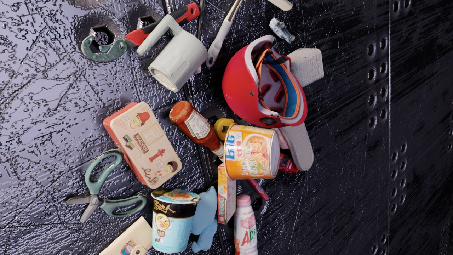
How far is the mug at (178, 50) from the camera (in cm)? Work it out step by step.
Edge pixels: (152, 30), (199, 72)
Real size ≈ 13.1 cm
Size in pixels = √((199 − 152)² + (72 − 30)²) = 63 px
Focal length ≈ 320 px
Distance = focal length × real size ÷ size in pixels = 320 × 13.1 ÷ 63 = 66.5 cm
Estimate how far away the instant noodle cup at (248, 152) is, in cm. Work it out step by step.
Edge pixels: (223, 150), (280, 150)
Real size ≈ 14.2 cm
Size in pixels = 280 − 223 = 57 px
Distance = focal length × real size ÷ size in pixels = 320 × 14.2 ÷ 57 = 79.7 cm
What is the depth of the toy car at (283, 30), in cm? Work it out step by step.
Edge pixels: (271, 19), (292, 42)
Real size ≈ 8.6 cm
Size in pixels = √((292 − 271)² + (42 − 19)²) = 31 px
Distance = focal length × real size ÷ size in pixels = 320 × 8.6 ÷ 31 = 88.8 cm
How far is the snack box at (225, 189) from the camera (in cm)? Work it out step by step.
Edge pixels: (224, 162), (224, 224)
Real size ≈ 16.2 cm
Size in pixels = 224 − 162 = 62 px
Distance = focal length × real size ÷ size in pixels = 320 × 16.2 ÷ 62 = 83.6 cm
